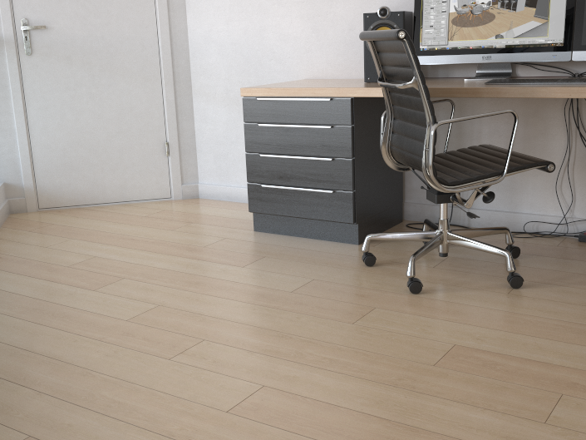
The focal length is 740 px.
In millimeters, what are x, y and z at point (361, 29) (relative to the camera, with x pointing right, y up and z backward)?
(357, 1001, -3901)

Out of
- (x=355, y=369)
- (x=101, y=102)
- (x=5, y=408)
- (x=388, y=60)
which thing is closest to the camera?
(x=5, y=408)

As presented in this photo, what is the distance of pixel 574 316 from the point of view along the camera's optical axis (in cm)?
258

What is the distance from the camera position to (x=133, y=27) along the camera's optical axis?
446 centimetres

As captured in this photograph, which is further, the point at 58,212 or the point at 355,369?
the point at 58,212

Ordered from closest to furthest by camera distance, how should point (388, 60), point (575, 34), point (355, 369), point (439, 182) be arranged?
point (355, 369), point (439, 182), point (388, 60), point (575, 34)

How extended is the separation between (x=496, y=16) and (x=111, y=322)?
2.15 m

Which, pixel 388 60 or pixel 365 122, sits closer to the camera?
pixel 388 60

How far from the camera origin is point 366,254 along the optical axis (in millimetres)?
3210

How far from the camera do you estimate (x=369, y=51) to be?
3582mm

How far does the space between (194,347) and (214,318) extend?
0.84 ft

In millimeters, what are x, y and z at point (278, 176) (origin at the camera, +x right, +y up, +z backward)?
(-75, 215, -3673)

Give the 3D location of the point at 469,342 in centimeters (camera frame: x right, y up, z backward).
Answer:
(57, -40, -240)

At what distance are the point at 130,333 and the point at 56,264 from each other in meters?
1.03

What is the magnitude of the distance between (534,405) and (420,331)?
1.88 ft

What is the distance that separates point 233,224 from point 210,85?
100 centimetres

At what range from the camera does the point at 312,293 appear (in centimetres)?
292

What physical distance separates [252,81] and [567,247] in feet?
6.59

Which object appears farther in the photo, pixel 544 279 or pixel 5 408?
pixel 544 279

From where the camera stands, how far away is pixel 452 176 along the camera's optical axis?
2.87 m

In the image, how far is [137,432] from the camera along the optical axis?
1914 mm

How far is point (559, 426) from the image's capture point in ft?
6.17

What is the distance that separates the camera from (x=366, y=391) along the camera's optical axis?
6.88ft
